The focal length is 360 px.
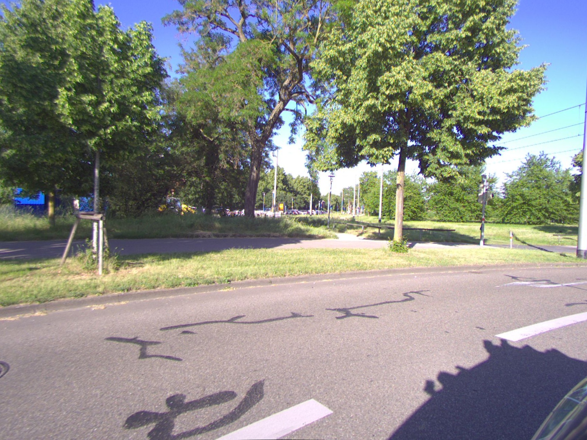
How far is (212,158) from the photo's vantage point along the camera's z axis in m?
28.4

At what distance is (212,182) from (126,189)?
7889 millimetres

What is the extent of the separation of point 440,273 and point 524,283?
6.13ft

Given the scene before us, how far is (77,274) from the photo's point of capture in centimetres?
693

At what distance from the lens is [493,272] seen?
1044 centimetres

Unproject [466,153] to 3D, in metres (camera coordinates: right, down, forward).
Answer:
(5.89, -2.17, 12.53)

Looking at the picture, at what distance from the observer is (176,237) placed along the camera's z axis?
14935 mm

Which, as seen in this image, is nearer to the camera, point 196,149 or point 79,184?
point 79,184

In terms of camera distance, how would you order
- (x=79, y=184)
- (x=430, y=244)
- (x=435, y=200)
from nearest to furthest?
(x=79, y=184) → (x=430, y=244) → (x=435, y=200)

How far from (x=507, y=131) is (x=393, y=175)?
1933 inches

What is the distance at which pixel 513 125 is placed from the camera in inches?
475

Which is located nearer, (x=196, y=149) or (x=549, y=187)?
(x=196, y=149)

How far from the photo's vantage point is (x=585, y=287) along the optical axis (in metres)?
8.38

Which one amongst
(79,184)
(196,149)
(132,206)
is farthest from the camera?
(196,149)

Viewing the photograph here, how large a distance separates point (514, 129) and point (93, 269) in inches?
505

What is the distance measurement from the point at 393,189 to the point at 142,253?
54758 mm

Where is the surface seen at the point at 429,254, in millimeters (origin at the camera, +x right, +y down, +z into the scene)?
(4718, 1146, 12818)

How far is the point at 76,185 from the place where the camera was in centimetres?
1403

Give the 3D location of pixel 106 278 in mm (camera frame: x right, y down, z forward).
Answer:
(-3505, 1049, 6747)

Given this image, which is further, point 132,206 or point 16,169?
point 132,206

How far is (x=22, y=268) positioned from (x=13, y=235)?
655 centimetres

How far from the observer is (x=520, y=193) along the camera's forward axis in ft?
167

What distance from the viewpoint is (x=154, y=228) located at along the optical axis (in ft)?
54.0
